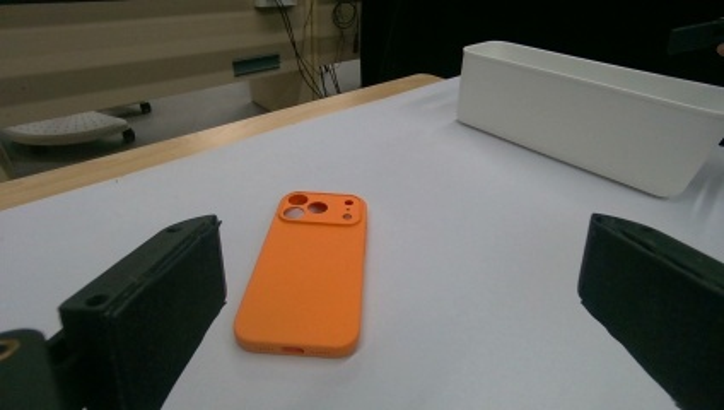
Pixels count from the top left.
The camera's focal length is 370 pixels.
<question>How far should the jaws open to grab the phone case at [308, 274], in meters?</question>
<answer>0.075</answer>
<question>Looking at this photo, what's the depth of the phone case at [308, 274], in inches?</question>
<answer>9.9</answer>
